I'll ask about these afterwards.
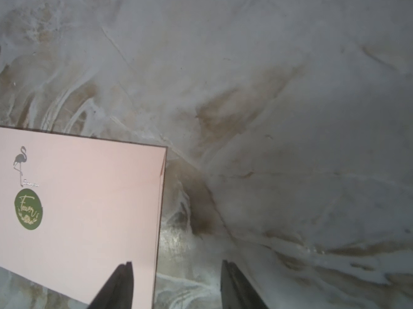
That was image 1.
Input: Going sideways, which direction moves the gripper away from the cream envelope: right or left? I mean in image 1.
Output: right
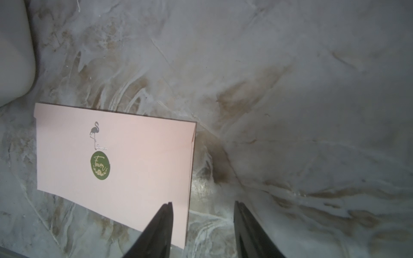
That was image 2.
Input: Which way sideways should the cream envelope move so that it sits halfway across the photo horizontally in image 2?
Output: right
